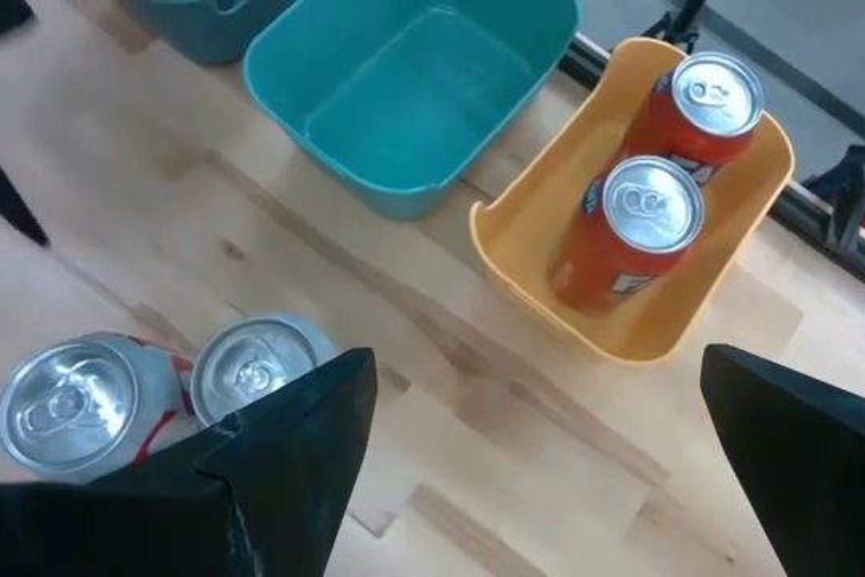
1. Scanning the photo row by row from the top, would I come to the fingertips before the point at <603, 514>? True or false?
True
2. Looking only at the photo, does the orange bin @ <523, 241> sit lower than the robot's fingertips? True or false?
False
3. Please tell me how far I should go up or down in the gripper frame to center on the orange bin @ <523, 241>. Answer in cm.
Down: 4.9 cm
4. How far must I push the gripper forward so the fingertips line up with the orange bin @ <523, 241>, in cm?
27.6 cm
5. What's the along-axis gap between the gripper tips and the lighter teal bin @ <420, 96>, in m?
0.336 m
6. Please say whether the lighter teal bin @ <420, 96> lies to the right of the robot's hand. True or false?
False
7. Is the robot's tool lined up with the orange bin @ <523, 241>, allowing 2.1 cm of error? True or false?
False
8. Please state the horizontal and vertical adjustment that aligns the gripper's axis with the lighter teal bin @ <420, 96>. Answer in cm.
Left: 7.5 cm; up: 5.1 cm
